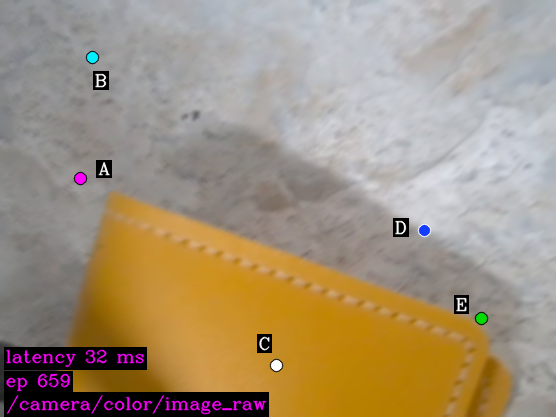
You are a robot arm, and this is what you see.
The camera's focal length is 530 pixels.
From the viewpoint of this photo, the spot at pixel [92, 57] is 15.0 centimetres away.
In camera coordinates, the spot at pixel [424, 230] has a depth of 10.5 centimetres.
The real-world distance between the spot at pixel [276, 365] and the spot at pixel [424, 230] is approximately 4.0 centimetres.
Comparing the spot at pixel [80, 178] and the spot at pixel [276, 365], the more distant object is the spot at pixel [80, 178].
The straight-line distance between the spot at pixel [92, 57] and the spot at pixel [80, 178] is 2.9 centimetres.
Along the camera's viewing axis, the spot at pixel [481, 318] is 9.7 centimetres out.
